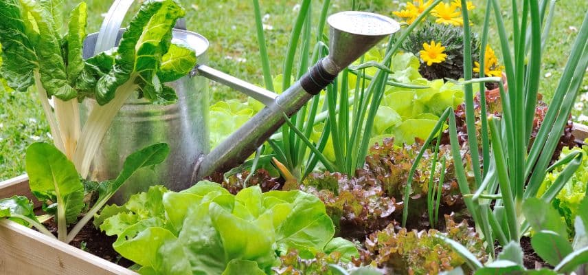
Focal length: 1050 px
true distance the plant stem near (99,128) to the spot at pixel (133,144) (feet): 0.3
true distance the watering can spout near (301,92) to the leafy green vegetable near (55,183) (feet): 1.4
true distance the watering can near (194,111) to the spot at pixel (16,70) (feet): 1.1
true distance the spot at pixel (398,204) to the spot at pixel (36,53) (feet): 2.1
